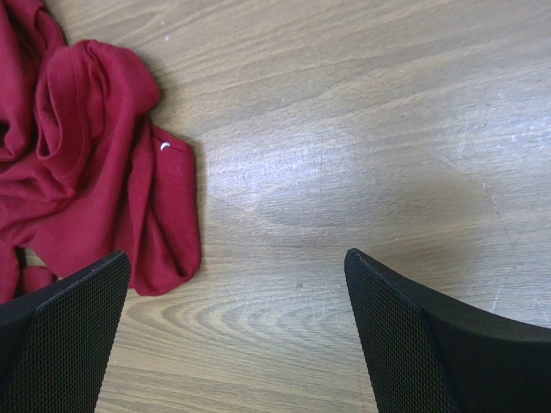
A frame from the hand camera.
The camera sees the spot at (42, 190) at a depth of 27.3 centimetres.
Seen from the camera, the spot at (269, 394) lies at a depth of 23.1 centimetres.
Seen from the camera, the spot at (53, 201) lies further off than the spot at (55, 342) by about 18.4 centimetres.
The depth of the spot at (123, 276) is 13.9 centimetres.
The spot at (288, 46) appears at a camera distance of 21.2 centimetres.
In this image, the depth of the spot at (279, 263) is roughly 22.3 centimetres.
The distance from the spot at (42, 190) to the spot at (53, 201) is 1.2 centimetres.
